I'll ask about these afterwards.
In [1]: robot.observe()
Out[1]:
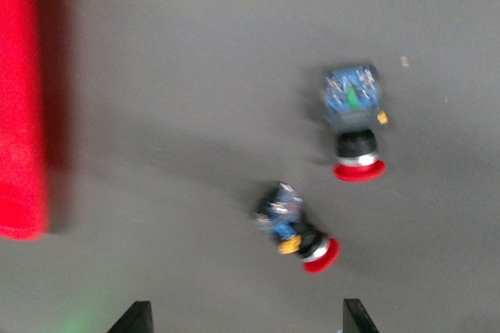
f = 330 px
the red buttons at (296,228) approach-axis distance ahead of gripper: 4 in
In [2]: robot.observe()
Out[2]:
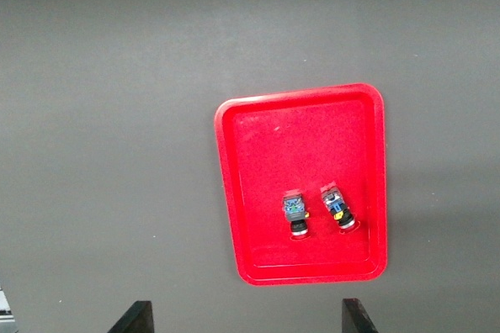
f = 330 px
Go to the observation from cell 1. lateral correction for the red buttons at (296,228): right
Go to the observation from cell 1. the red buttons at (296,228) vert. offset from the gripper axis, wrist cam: 1 in up
